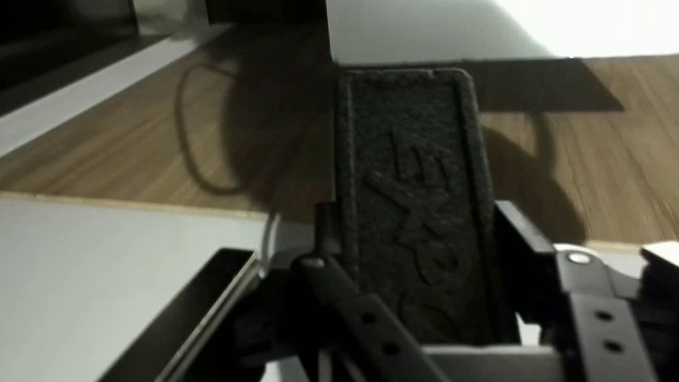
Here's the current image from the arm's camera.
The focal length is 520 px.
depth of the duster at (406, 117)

~17.4 cm.

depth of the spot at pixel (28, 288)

~41.7 cm.

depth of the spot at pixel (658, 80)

~69.0 cm.

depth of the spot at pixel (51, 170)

~60.4 cm.

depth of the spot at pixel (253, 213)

~47.9 cm.

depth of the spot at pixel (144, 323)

~37.2 cm.

